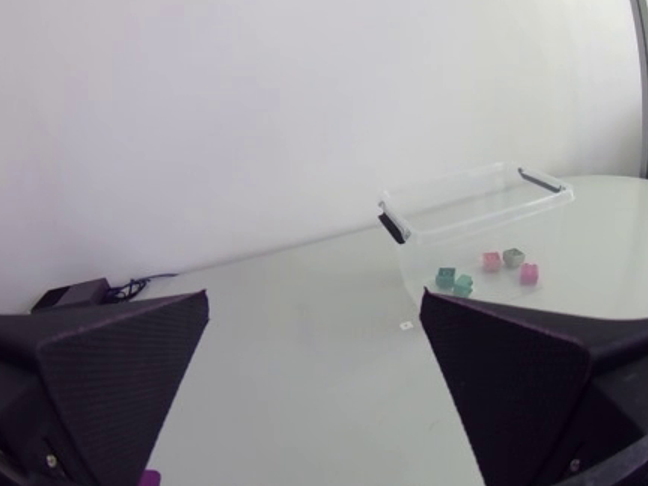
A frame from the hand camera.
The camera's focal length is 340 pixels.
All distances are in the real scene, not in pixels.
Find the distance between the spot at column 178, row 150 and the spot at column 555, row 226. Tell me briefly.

Roughly 76.5 centimetres in a straight line.

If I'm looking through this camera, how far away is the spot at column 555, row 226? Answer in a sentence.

Its depth is about 43.3 centimetres.

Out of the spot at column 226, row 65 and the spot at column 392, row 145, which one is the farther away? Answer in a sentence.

My answer is the spot at column 392, row 145.

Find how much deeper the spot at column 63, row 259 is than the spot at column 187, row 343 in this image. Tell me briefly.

Something like 67.4 centimetres.

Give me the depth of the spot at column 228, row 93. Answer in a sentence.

The camera is 67.0 centimetres from the spot at column 228, row 93.

